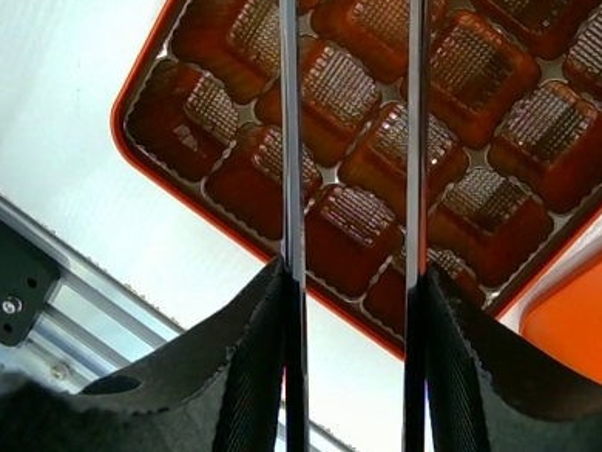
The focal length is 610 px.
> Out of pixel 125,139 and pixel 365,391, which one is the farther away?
pixel 365,391
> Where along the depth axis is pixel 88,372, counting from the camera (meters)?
0.397
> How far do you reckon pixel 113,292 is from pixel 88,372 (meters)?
0.064
